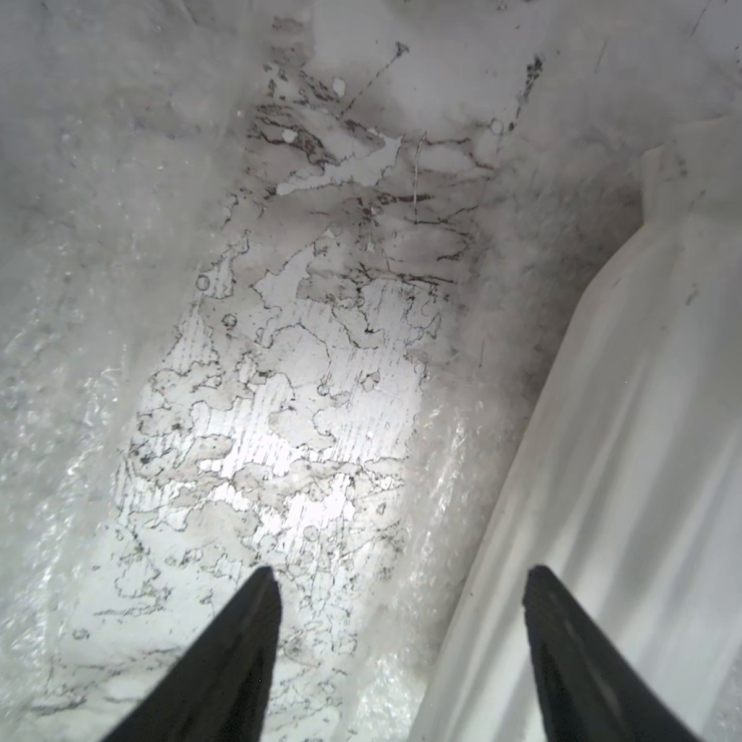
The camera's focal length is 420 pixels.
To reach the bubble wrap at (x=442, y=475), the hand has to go right.
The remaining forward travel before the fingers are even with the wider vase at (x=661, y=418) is 36 mm.
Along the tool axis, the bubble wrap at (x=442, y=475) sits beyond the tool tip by 81 mm.
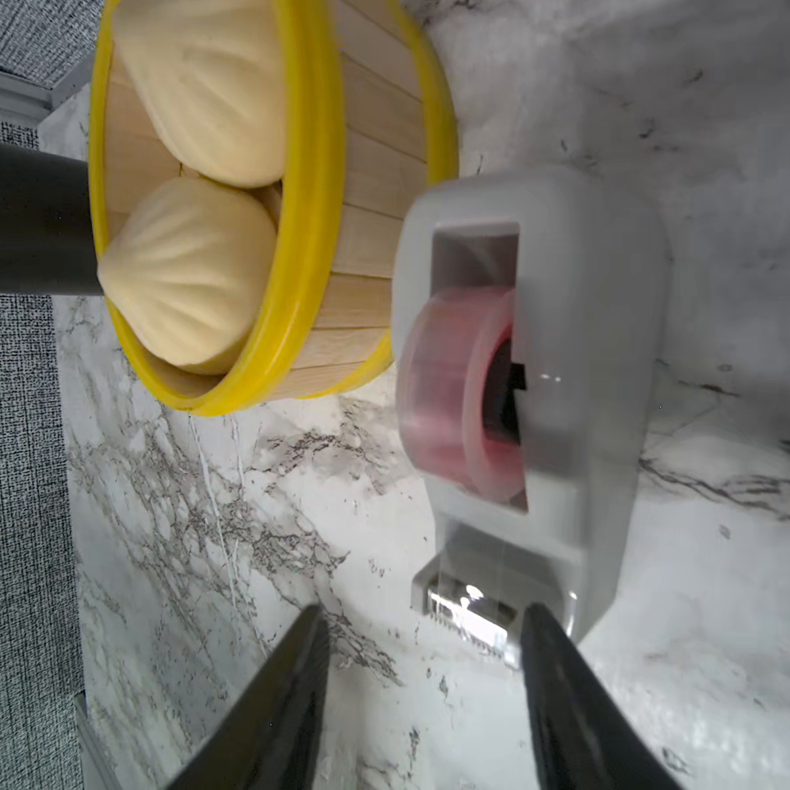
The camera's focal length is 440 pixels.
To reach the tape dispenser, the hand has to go right.
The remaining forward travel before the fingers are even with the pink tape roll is 19 mm.
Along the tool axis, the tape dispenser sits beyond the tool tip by 24 mm.
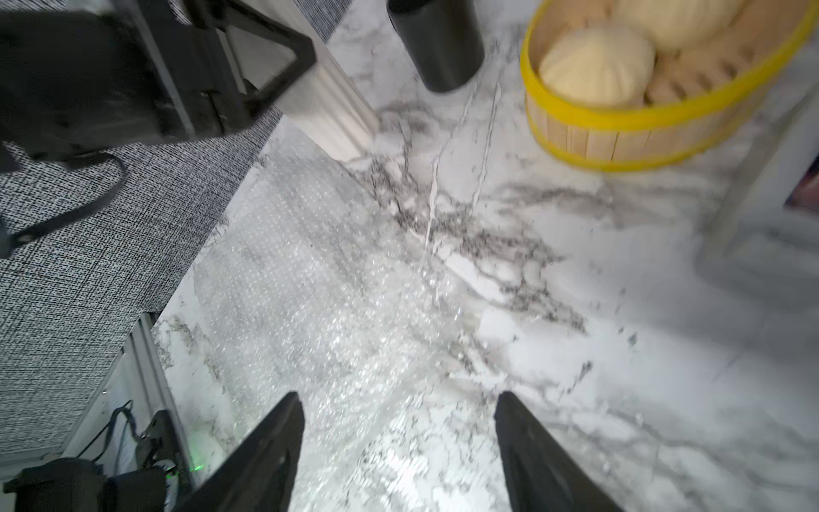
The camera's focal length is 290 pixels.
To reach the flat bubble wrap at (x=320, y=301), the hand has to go left.
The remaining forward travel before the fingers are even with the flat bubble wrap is 227 mm.
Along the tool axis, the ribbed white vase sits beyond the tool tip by 186 mm.
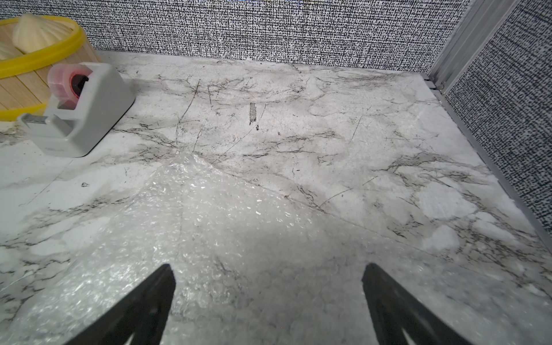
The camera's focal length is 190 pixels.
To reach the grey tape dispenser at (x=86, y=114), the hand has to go left.
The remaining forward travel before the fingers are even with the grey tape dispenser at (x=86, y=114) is 153 mm.
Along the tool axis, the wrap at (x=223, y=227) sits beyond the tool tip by 73 mm.
